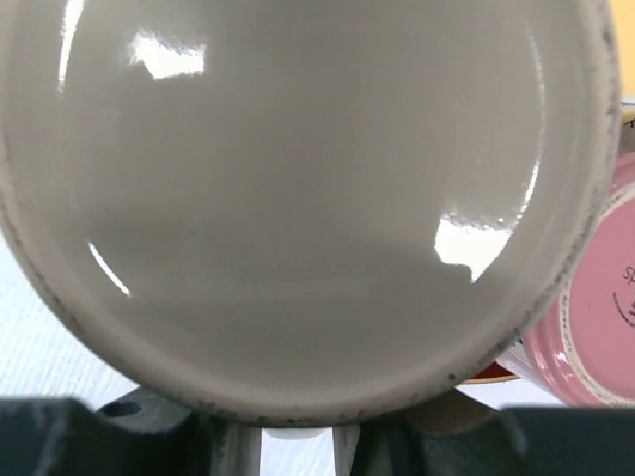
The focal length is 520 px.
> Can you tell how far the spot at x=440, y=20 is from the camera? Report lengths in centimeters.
7.3 cm
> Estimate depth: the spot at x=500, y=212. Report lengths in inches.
3.0 in
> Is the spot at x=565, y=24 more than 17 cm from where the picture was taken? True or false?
false
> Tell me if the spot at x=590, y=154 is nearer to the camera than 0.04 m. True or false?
false
